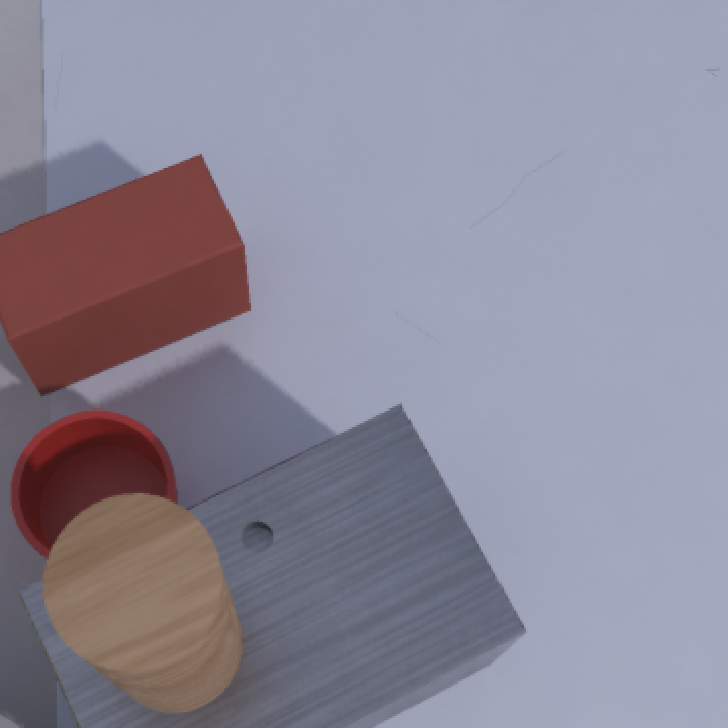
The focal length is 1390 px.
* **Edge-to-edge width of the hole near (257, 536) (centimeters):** 0.6 centimetres
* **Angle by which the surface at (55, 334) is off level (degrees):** 90 degrees
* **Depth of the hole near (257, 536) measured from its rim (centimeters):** 0.5 centimetres
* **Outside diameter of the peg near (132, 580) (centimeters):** 2.4 centimetres
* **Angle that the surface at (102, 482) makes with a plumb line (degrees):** 90 degrees
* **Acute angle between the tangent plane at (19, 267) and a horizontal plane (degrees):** 0 degrees
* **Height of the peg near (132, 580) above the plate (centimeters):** 6.6 centimetres
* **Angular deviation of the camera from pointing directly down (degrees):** 19 degrees
